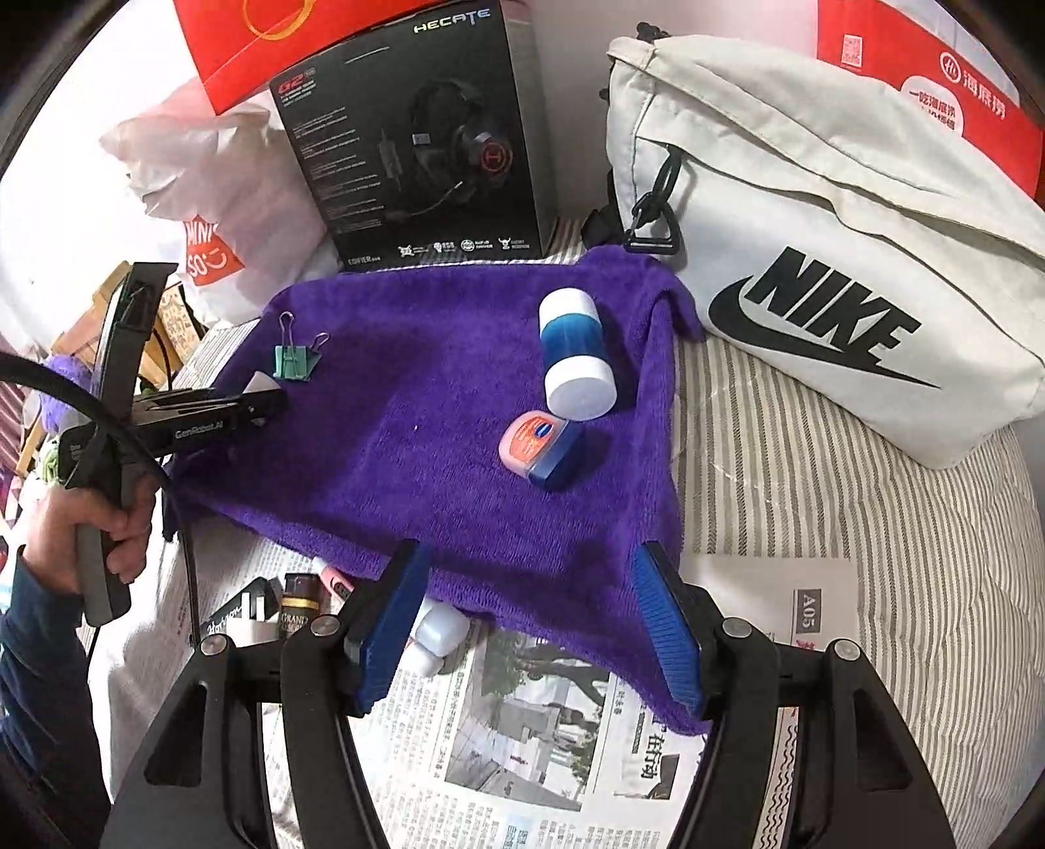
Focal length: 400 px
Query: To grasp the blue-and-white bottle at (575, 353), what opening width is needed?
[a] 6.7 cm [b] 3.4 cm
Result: [b] 3.4 cm
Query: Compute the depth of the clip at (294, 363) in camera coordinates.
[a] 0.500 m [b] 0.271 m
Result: [b] 0.271 m
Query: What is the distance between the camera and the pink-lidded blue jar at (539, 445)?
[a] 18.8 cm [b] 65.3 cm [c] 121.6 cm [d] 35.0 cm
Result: [a] 18.8 cm
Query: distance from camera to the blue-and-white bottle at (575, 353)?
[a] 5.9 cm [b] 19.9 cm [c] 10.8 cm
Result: [b] 19.9 cm
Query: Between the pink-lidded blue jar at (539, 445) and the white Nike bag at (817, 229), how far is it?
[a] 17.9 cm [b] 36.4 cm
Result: [a] 17.9 cm
